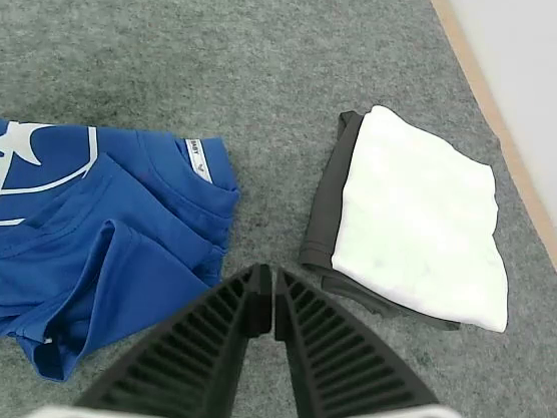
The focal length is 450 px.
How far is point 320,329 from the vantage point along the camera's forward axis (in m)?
0.104

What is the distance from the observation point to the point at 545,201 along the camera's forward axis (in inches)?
19.58

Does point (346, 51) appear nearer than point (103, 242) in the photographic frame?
No

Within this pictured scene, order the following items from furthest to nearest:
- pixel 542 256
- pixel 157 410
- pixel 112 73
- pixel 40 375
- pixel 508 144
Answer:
1. pixel 508 144
2. pixel 542 256
3. pixel 112 73
4. pixel 40 375
5. pixel 157 410

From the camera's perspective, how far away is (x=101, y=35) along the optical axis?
0.384 m

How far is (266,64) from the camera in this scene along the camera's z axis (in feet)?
1.423

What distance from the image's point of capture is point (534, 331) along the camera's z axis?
418 mm

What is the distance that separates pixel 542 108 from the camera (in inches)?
19.20

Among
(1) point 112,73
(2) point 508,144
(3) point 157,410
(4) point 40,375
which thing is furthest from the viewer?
(2) point 508,144

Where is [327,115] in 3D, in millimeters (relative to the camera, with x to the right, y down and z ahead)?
(47, -90, 434)

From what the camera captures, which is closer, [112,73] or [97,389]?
[97,389]

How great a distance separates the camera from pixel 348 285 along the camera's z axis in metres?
0.345

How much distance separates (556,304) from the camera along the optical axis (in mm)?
441

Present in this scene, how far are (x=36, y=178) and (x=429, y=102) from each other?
38.7 cm

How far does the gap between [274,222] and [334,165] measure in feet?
0.243

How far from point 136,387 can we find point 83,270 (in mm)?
223

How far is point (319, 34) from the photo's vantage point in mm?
475

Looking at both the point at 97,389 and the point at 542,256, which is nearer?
the point at 97,389

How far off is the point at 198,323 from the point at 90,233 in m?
0.223

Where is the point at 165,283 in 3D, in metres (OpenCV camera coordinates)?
(-0.072, 0.047, 0.293)

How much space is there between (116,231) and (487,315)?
27.4cm

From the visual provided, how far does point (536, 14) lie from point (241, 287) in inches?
20.25

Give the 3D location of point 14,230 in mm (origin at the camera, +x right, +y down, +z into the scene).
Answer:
(-167, 13, 297)
